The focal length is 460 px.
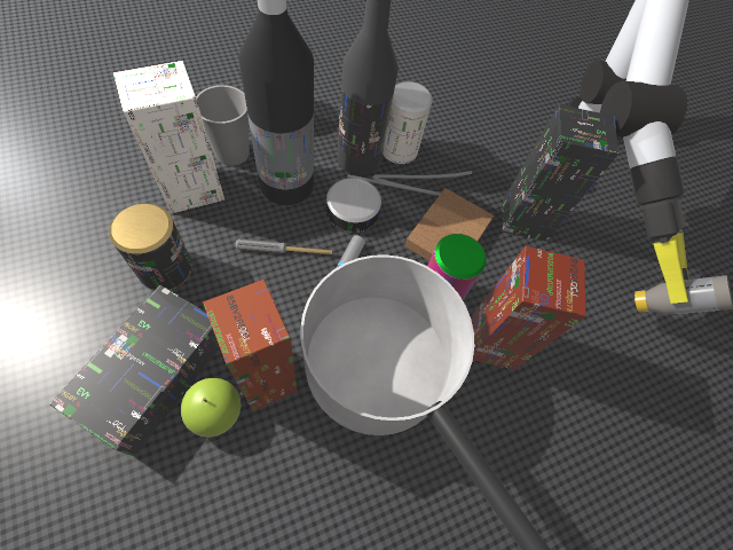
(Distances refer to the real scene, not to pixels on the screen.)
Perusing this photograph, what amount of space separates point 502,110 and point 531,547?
0.742 metres

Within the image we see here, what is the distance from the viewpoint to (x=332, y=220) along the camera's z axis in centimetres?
71.2

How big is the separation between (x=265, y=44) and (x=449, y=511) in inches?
22.72

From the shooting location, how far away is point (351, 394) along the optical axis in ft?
1.958

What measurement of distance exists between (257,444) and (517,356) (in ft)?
1.137

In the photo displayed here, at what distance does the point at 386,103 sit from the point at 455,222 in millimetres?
207

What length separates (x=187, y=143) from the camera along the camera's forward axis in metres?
0.601

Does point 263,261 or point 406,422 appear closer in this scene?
point 406,422

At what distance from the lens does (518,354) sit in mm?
590

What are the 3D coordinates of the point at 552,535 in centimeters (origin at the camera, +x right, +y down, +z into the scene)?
(22.1, 31.0, 54.6)

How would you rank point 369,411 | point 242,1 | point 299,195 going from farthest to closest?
1. point 242,1
2. point 299,195
3. point 369,411

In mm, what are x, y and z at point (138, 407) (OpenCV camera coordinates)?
(-254, 147, 510)

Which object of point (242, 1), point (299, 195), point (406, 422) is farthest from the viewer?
point (242, 1)

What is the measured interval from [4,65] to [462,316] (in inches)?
35.48

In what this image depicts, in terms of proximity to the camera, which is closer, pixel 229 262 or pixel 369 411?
pixel 369 411

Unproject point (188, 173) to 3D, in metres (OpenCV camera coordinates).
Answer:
(-0.251, -0.143, 0.646)

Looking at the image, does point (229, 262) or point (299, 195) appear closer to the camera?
point (229, 262)

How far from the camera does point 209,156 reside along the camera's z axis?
0.634 metres

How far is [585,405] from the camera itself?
626 millimetres

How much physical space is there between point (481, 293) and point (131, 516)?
529 millimetres

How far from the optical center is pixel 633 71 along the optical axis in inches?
24.24

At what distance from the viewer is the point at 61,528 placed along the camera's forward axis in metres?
0.501

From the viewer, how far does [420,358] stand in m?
0.630
